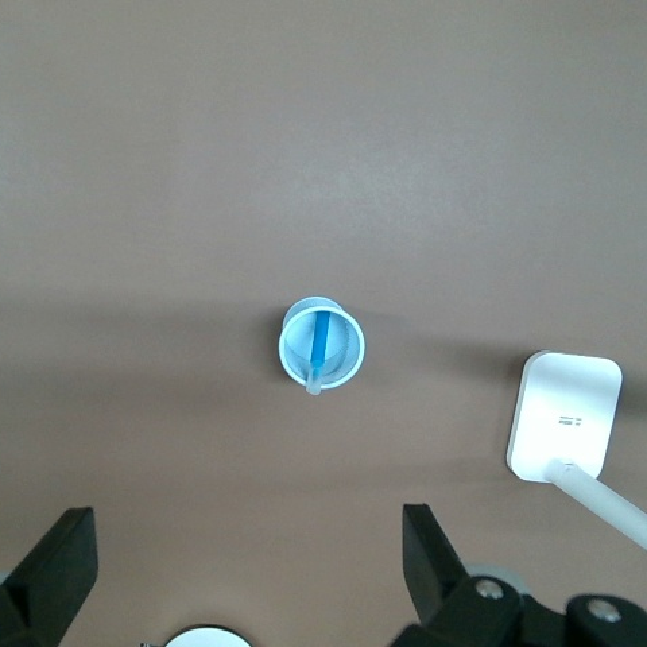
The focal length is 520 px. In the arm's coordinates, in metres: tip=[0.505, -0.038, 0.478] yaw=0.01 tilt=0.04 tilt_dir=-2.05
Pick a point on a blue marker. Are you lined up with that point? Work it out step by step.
Blue marker: pixel (322, 317)
Spot straight below the gripper: (279, 315)
Offset right in the image ≈ 0.050 m
Offset up in the image ≈ 0.004 m
Image right, in the arm's axes = (cos(yaw), sin(yaw)) = (cos(0.01), sin(0.01)) = (1.000, 0.010)
Image up, in the arm's axes = (-sin(yaw), cos(yaw)) = (-0.010, 1.000)
Move = offset right × image right + offset up × image up = 0.050 × (1.000, 0.010) + 0.004 × (-0.010, 1.000) = (0.050, 0.005) m
Goal = tip + move = (0.505, -0.038) + (0.050, 0.005) = (0.555, -0.033) m
Distance to move = √(0.050² + 0.005²) = 0.050 m
Lined up (within 0.02 m)? 0.050 ≥ 0.02, so no
